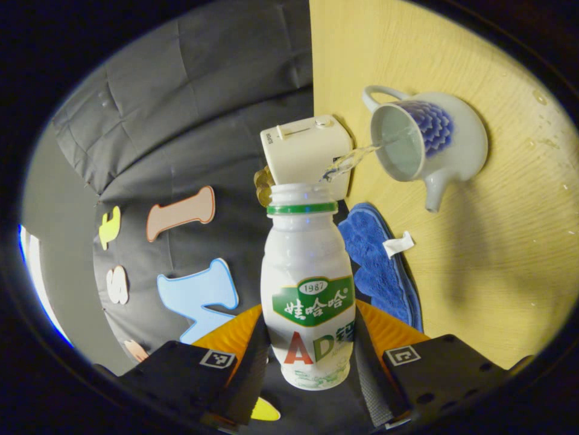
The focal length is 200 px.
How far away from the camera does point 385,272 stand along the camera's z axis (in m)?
0.29

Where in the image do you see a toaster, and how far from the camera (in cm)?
(309,148), 30.3 cm

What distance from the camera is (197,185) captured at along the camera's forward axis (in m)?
0.45

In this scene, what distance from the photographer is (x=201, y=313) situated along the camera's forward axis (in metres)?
0.43

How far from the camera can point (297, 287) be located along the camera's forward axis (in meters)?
0.08

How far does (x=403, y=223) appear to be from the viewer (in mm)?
261

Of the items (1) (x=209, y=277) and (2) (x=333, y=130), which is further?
(1) (x=209, y=277)

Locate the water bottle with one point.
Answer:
(307, 284)

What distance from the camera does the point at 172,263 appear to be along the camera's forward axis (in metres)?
0.47

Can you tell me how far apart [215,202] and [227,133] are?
20.4 centimetres

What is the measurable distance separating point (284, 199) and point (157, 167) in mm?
543

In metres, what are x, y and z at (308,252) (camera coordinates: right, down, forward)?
(0.008, 0.018, 0.085)

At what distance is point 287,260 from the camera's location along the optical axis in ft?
0.28

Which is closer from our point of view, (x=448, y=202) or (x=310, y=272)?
(x=310, y=272)

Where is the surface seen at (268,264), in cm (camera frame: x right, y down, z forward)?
(-1.1, 2.6, 9.2)

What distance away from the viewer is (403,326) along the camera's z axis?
7.8 centimetres

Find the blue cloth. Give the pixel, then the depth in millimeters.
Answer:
(378, 266), 309 millimeters

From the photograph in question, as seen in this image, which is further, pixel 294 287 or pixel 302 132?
pixel 302 132

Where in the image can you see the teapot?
[429,145]

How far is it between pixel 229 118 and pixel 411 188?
0.47m

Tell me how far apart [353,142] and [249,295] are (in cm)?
45.1
